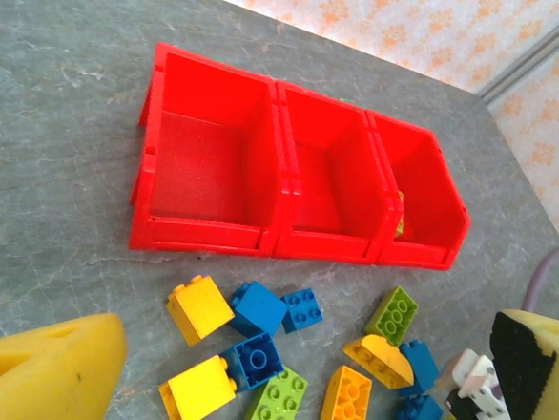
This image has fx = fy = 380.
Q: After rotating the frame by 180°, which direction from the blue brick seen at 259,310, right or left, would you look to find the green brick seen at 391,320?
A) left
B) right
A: A)
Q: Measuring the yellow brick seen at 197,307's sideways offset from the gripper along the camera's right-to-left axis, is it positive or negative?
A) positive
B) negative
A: A)
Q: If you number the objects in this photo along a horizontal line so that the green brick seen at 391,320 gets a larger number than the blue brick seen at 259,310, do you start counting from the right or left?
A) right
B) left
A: B)
